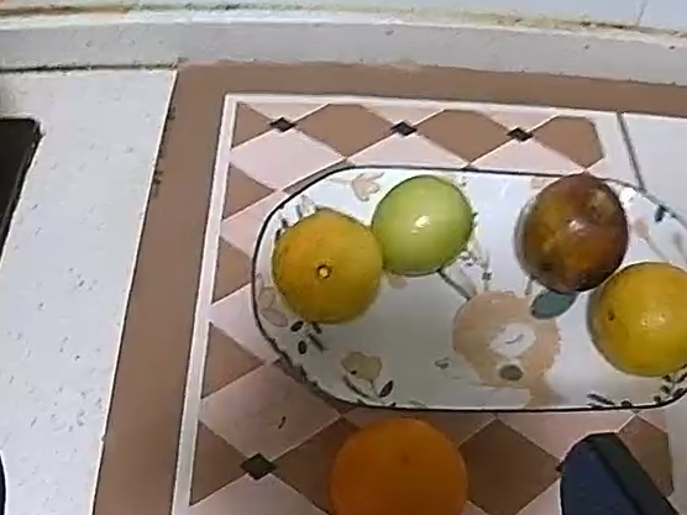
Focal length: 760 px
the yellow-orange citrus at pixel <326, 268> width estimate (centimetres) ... 6
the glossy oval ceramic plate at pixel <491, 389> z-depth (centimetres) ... 38
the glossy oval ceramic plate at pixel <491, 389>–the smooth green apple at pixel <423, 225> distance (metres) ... 0.09
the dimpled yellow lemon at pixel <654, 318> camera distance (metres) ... 0.35
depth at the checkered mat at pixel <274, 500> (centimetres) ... 36
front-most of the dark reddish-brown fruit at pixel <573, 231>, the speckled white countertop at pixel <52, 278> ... dark reddish-brown fruit
